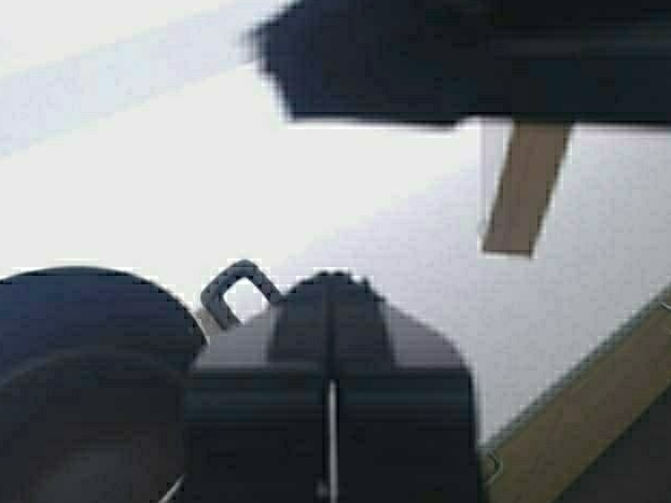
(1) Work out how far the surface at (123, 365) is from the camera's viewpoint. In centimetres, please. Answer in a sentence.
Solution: The surface at (123, 365) lies at roughly 53.3 cm from the camera.
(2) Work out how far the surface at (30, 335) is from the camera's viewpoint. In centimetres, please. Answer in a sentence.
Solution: The surface at (30, 335) lies at roughly 50.5 cm from the camera.
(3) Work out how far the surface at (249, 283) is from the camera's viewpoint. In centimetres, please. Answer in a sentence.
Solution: The surface at (249, 283) lies at roughly 61.3 cm from the camera.
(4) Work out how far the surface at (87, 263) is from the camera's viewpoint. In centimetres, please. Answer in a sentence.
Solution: The surface at (87, 263) lies at roughly 62.0 cm from the camera.
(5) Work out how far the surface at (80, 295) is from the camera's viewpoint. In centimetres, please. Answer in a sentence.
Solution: The surface at (80, 295) lies at roughly 50.8 cm from the camera.
